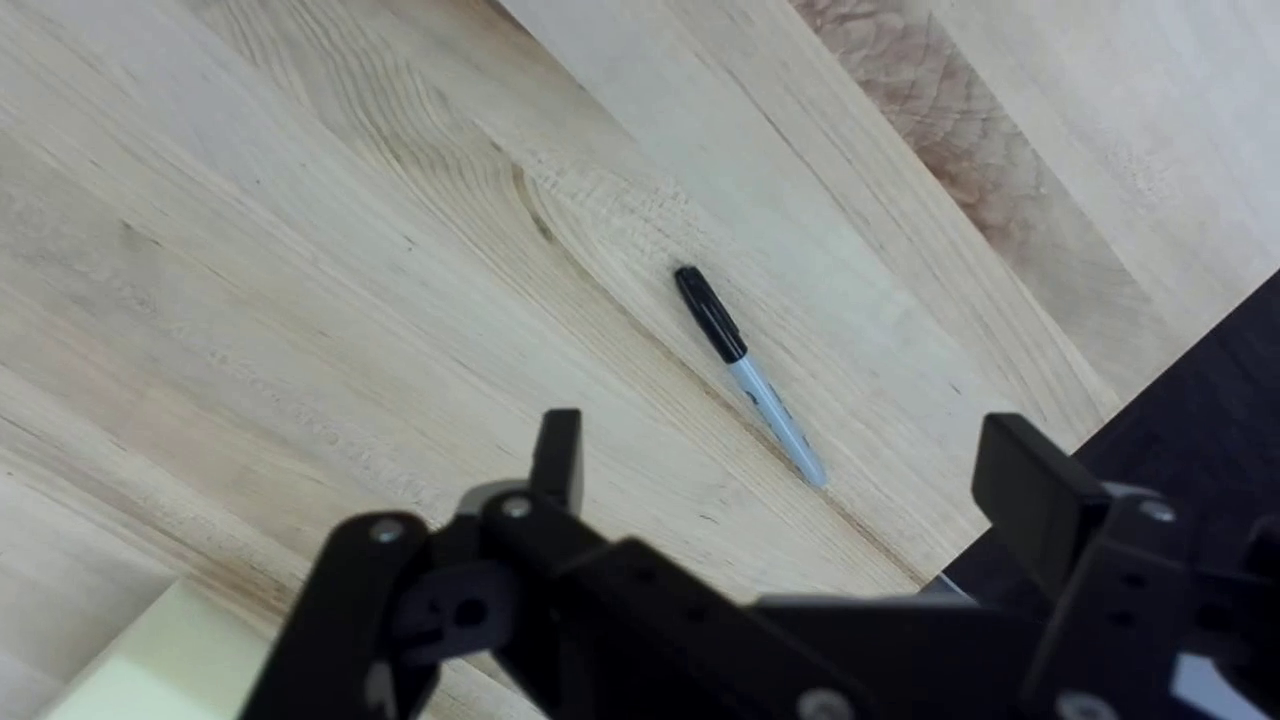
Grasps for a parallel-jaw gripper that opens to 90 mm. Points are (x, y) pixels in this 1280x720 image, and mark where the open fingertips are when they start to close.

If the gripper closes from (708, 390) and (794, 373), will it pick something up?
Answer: Yes

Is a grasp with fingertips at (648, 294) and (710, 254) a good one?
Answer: No

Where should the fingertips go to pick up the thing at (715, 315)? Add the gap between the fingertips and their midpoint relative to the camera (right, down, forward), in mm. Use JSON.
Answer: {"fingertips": [[722, 401], [780, 362]], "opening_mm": 34, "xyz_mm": [52, 10, 356]}

